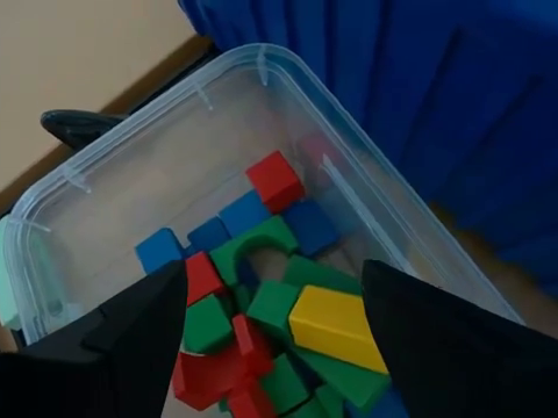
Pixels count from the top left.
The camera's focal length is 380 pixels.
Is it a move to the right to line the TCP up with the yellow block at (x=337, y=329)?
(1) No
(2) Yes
(2) Yes
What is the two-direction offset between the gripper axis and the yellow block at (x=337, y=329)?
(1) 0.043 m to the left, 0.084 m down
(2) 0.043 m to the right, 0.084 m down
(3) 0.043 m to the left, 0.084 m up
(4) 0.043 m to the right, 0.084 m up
(2) 0.043 m to the right, 0.084 m down
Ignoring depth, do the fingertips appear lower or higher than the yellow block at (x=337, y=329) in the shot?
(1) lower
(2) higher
(2) higher
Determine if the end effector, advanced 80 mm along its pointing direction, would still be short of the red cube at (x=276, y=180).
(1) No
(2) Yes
(2) Yes
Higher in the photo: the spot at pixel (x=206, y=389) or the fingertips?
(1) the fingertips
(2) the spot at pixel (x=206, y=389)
(1) the fingertips
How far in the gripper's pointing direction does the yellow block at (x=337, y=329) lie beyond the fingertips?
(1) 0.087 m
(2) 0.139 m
(1) 0.087 m
